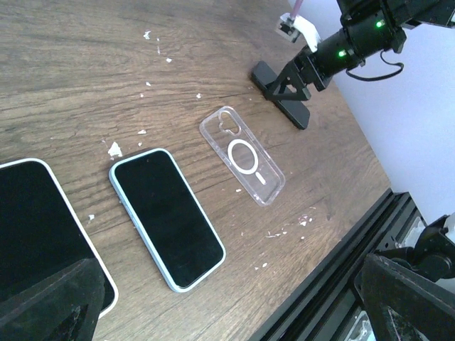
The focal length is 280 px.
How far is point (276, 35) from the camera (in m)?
0.632
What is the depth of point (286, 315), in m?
0.358
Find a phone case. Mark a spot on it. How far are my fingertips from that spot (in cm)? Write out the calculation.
Where the fingertips would meet: pixel (232, 274), depth ≈ 9.5 cm
Phone case: pixel (237, 147), depth ≈ 41.8 cm
Forward = object depth - fingertip depth = 41.8 - 9.5 = 32.3 cm
Right of the fingertips ≈ 1.0 cm
Down from the fingertips ≈ -7.3 cm
Distance = sqrt(forward^2 + right^2 + down^2) = sqrt(32.3^2 + 1.0^2 + (-7.3)^2) = 33.1 cm
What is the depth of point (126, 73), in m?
0.351
